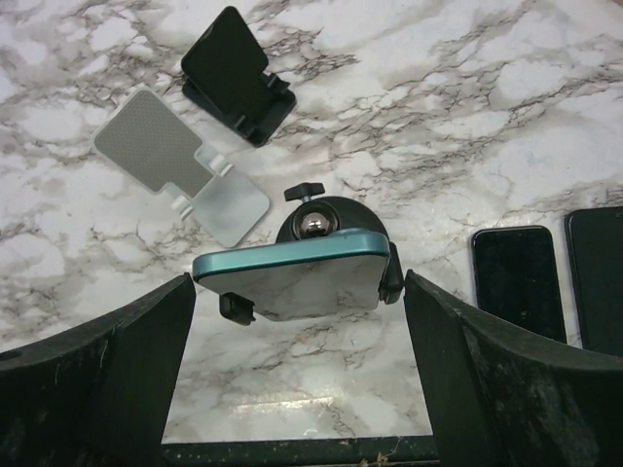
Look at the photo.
In centimeters, how far is the phone from the fingertips along x, y and z, given camera axes x right, y down, z forward? Positive values mean it lies in that axis's positive direction from the fingertips. Answer: (-0.6, -1.2, -0.4)
